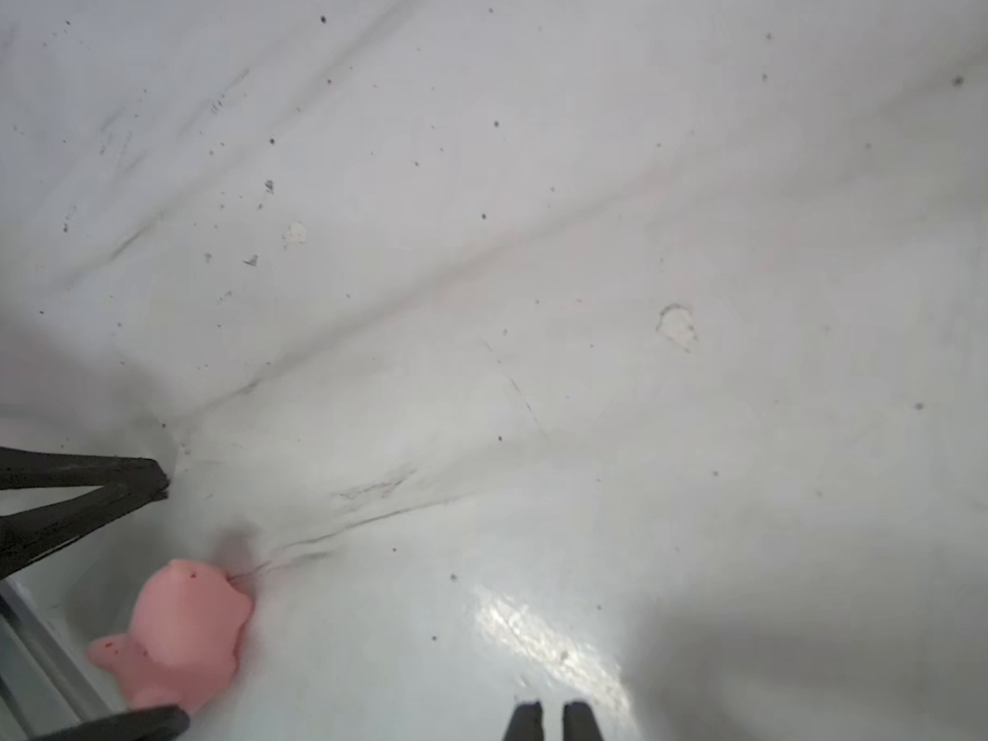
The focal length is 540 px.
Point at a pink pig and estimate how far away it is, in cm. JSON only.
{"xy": [169, 662], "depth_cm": 16.0}
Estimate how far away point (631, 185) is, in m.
0.126
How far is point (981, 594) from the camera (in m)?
0.088
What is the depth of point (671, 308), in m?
0.118
